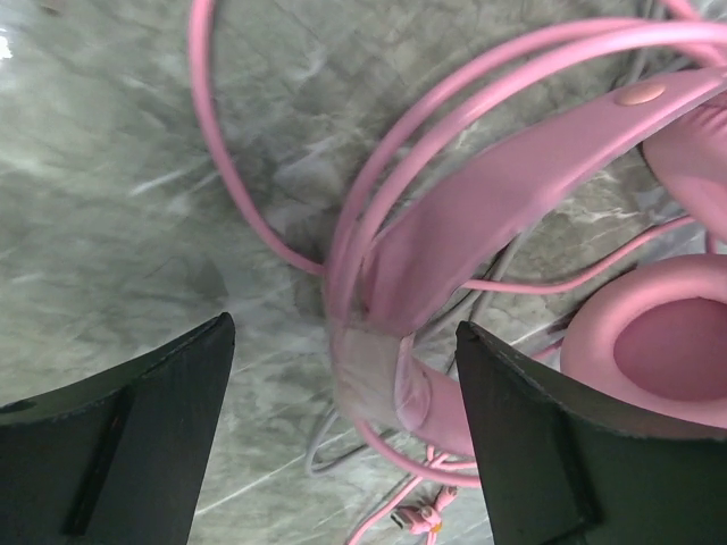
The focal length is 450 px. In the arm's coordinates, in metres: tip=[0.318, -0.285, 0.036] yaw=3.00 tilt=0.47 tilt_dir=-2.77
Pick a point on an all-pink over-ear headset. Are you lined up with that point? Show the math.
All-pink over-ear headset: pixel (390, 277)
Going straight down, the gripper lands at: (344, 328)
Gap right in the picture ≈ 0.016 m
Gap up in the picture ≈ 0.017 m
Picture right, in the arm's axes = (cos(yaw), sin(yaw)) = (cos(3.00), sin(3.00)) = (-0.990, 0.141)
Picture up, in the arm's axes = (-sin(yaw), cos(yaw)) = (-0.141, -0.990)
Move = gap right * picture right + gap up * picture up = 0.016 * (-0.990, 0.141) + 0.017 * (-0.141, -0.990) = (-0.018, -0.015) m
New position = tip + move = (0.318, -0.285) + (-0.018, -0.015) = (0.300, -0.300) m
Length of the move = sqrt((-0.018)^2 + (-0.015)^2) = 0.023 m
Lined up (within 0.02 m)? 0.023 >= 0.02, so no
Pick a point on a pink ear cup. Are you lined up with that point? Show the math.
Pink ear cup: pixel (644, 343)
Going straight down, the gripper lands at: (344, 328)
Gap right in the picture ≈ 0.146 m
Gap up in the picture ≈ -0.050 m
Picture right, in the arm's axes = (cos(yaw), sin(yaw)) = (cos(3.00), sin(3.00)) = (-0.990, 0.141)
Picture up, in the arm's axes = (-sin(yaw), cos(yaw)) = (-0.141, -0.990)
Move = gap right * picture right + gap up * picture up = 0.146 * (-0.990, 0.141) + (-0.050) * (-0.141, -0.990) = (-0.137, 0.070) m
New position = tip + move = (0.318, -0.285) + (-0.137, 0.070) = (0.181, -0.215) m
Length of the move = sqrt((-0.137)^2 + 0.070^2) = 0.154 m
Lined up (within 0.02 m)? 0.154 >= 0.02, so no
